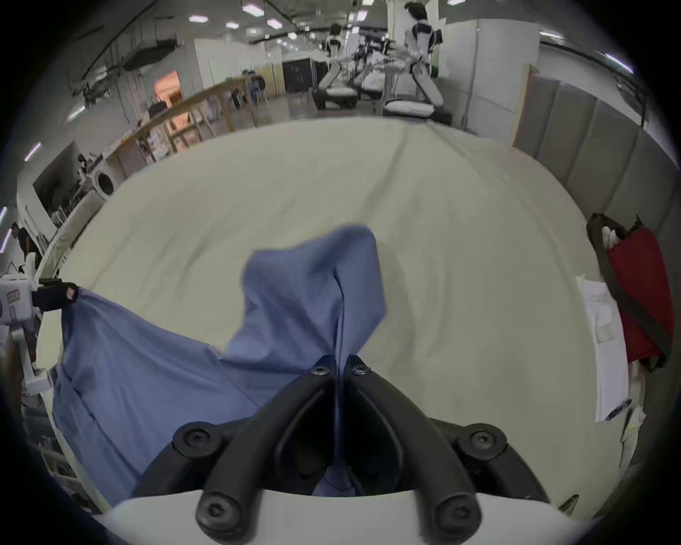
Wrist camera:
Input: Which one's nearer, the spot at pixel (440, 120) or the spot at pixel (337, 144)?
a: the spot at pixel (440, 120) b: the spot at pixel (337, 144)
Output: b
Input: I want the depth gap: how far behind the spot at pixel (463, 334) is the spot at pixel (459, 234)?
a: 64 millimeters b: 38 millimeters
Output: a
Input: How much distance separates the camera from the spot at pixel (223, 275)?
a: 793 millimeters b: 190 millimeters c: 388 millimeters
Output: b
